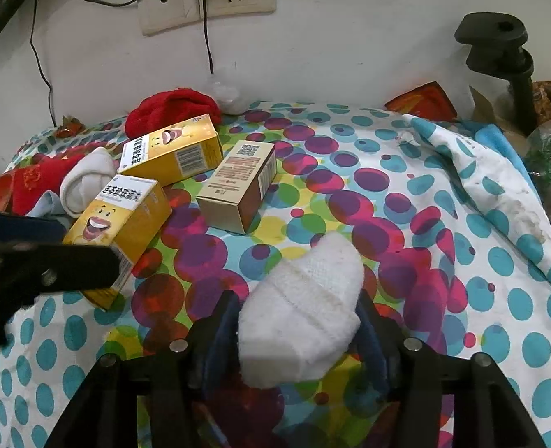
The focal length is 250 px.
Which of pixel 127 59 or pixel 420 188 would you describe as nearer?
pixel 420 188

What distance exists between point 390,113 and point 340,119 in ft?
0.222

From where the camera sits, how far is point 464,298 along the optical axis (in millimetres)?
112

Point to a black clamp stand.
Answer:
(503, 51)

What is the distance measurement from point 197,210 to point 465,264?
7.20 inches

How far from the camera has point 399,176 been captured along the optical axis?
0.180 m

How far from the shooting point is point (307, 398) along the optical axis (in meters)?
0.091

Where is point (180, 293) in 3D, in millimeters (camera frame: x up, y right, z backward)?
(-38, -54, -131)

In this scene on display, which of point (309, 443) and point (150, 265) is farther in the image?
point (150, 265)

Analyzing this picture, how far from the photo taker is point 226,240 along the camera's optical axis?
0.499 ft

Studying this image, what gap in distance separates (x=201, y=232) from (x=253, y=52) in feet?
0.706

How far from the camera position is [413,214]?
0.153 meters

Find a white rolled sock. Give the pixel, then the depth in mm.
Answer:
(302, 314), 86 mm

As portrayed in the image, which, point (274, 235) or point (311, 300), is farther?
point (274, 235)

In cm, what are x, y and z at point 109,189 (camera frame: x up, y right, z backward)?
(2.5, -11.9, -15.3)

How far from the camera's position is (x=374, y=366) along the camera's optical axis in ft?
0.235

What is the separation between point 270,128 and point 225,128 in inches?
1.84

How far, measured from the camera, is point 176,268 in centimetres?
14.2

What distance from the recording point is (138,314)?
12.3cm
